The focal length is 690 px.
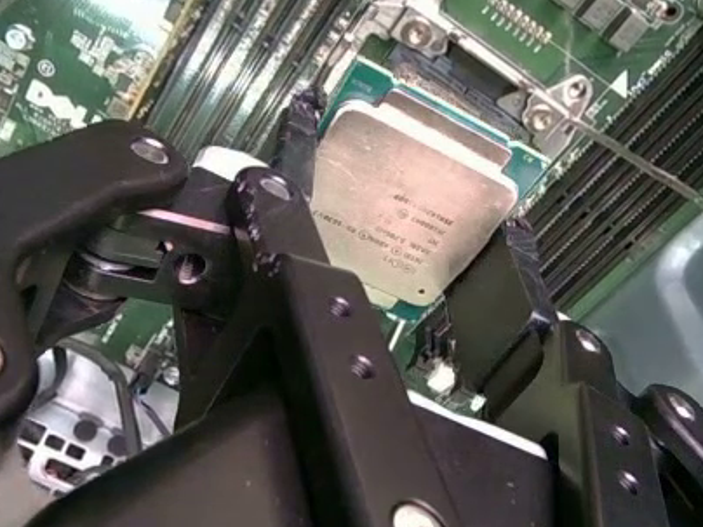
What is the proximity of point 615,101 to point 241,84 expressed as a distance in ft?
0.374

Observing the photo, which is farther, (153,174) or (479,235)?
(479,235)

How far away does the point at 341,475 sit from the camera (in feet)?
0.214

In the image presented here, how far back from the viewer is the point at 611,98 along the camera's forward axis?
8.13 inches

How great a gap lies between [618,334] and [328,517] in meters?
0.194

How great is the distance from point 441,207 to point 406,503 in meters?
0.086

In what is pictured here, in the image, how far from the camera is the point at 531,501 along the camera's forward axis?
86 mm

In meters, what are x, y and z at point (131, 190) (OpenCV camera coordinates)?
(-0.031, -0.010, 0.095)

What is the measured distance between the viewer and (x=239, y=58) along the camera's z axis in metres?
0.203

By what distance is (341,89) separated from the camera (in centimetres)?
13.7

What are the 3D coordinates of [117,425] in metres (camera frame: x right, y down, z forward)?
(-0.108, 0.075, 0.321)

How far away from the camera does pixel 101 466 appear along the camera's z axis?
0.314m

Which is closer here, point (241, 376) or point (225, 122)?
point (241, 376)

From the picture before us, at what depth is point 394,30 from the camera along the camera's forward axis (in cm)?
19.2

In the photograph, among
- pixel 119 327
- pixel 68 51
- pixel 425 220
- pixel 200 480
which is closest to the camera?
pixel 200 480

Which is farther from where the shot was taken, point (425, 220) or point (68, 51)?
point (68, 51)

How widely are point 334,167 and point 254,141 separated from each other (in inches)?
3.45

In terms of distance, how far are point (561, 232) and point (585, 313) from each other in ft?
0.126

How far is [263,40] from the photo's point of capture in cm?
20.0

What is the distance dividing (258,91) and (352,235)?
0.272ft

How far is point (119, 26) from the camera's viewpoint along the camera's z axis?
0.662 feet

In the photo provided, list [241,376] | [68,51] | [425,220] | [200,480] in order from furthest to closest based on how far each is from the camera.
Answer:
[68,51] > [425,220] > [241,376] > [200,480]

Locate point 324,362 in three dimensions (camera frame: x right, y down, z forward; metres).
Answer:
(-0.003, 0.011, 0.076)
